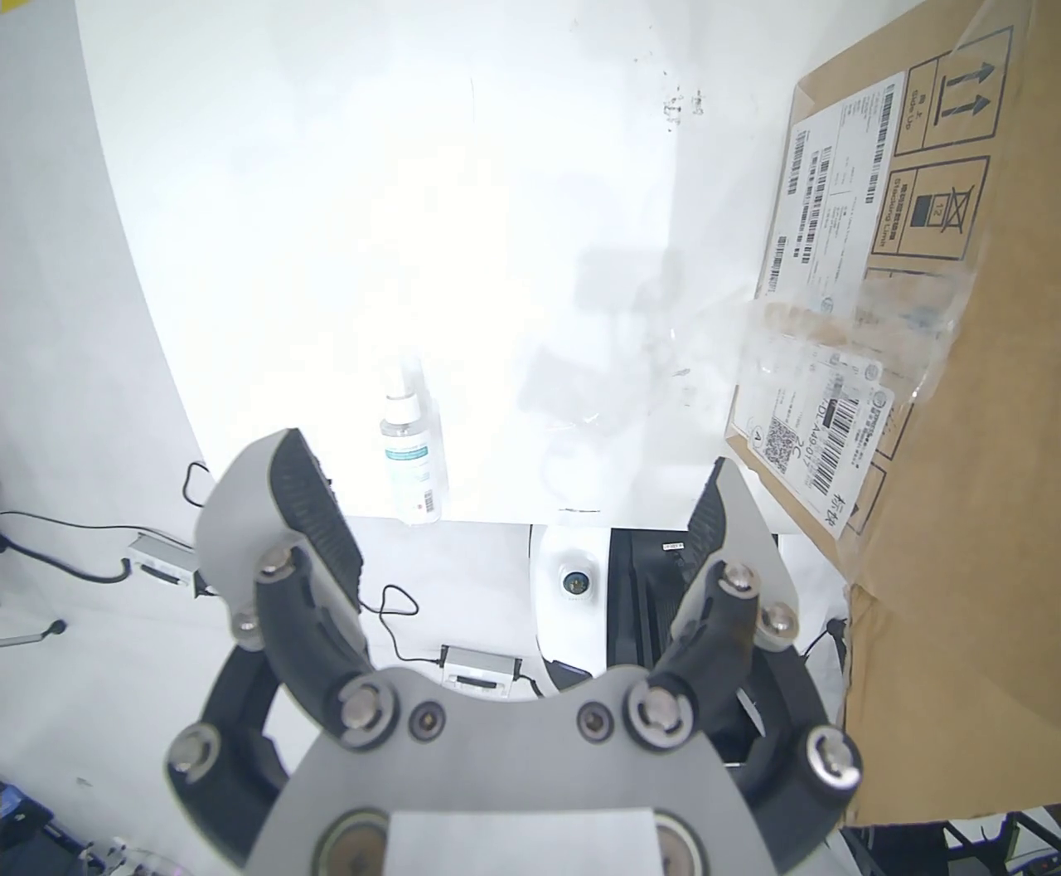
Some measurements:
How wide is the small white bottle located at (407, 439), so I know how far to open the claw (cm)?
Maybe 3.6 cm.
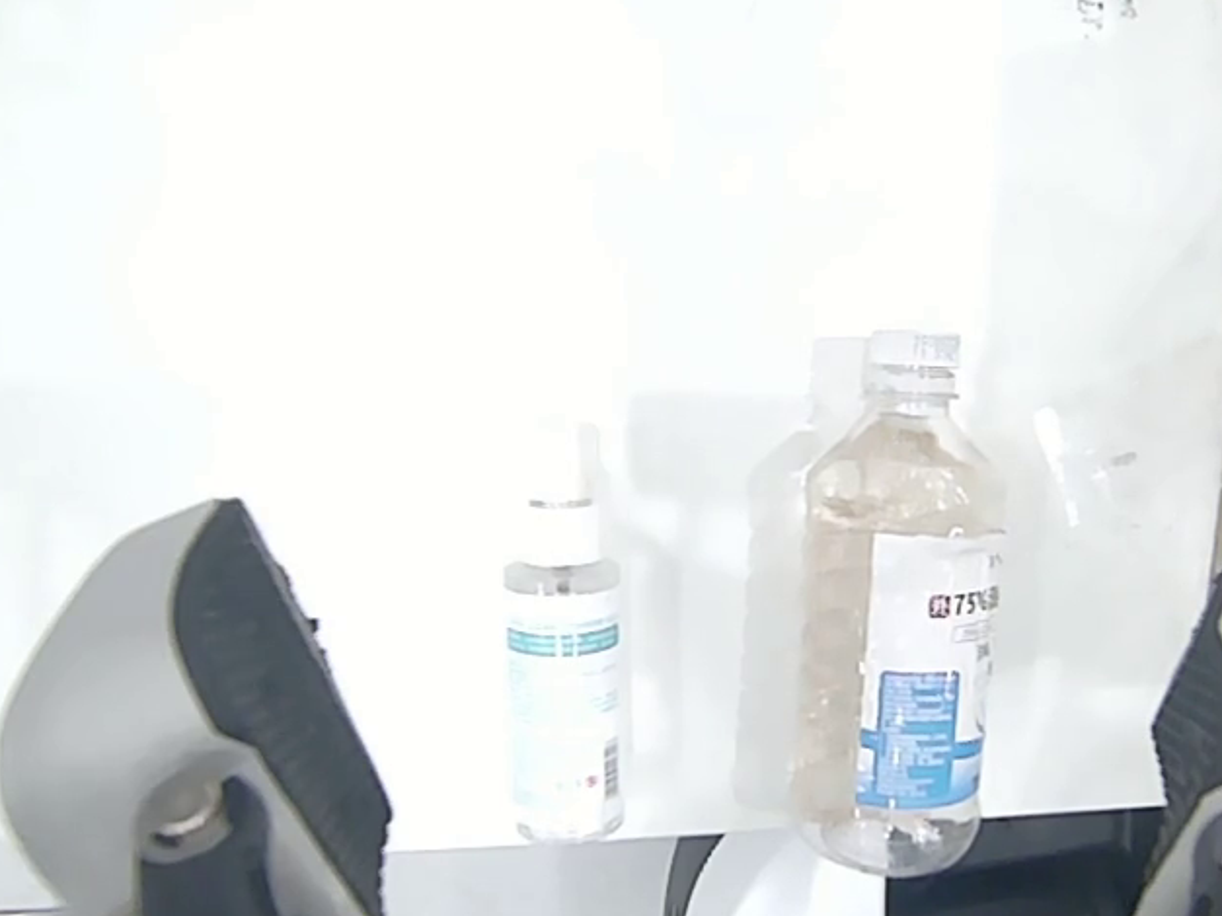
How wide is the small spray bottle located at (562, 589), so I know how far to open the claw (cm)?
Maybe 3.7 cm.
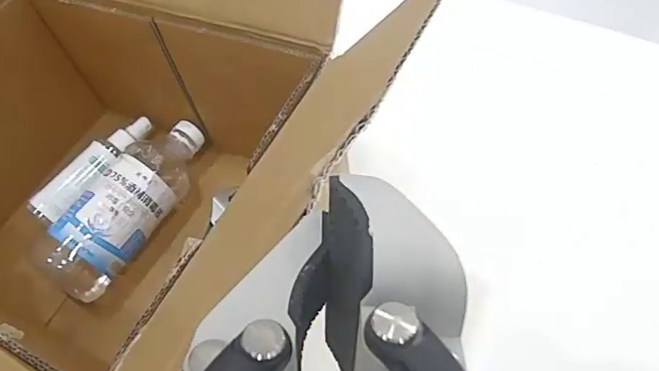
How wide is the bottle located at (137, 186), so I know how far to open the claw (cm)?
Maybe 6.2 cm.
